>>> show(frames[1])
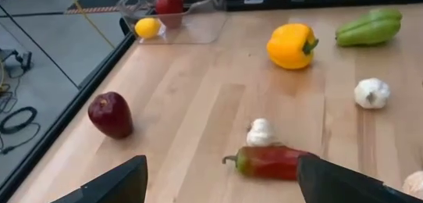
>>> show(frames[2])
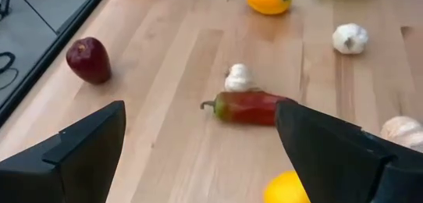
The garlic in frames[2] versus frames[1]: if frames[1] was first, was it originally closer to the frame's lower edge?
yes
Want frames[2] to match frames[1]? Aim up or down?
up
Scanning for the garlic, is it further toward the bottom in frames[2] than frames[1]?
no
